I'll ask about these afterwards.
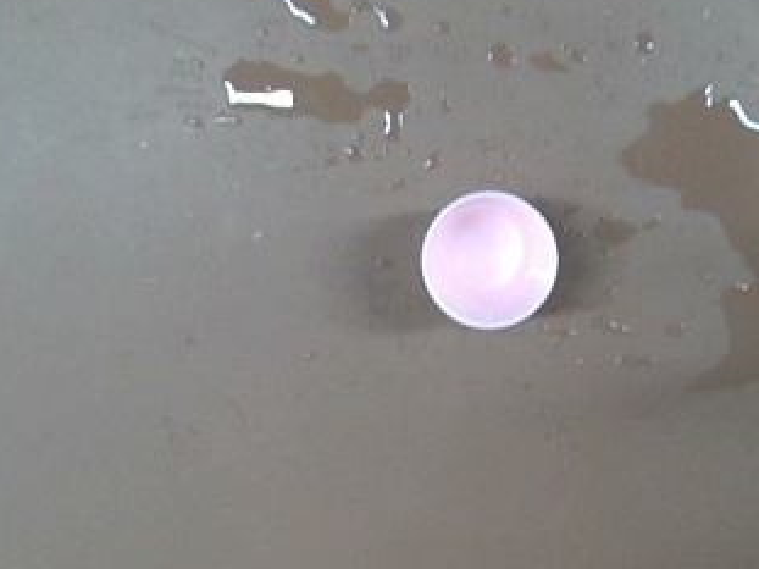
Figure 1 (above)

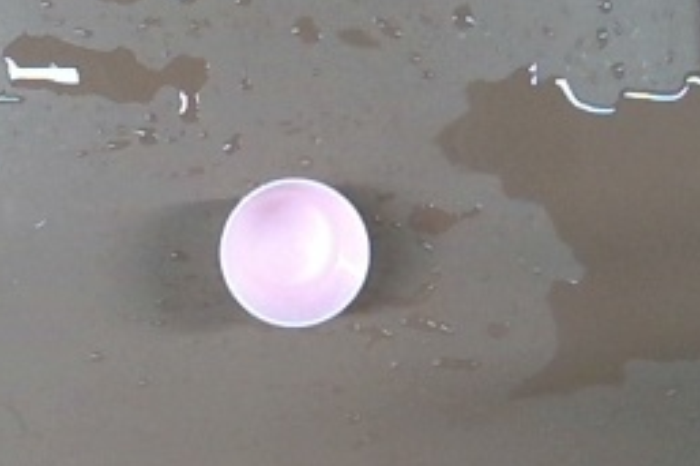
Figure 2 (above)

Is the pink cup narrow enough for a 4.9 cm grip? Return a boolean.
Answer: false
